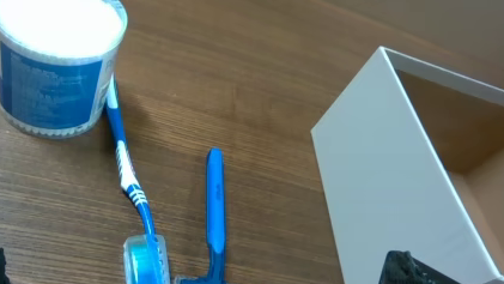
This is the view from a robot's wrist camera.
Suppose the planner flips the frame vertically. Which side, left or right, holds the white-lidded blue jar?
left
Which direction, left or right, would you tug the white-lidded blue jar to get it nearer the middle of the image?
right
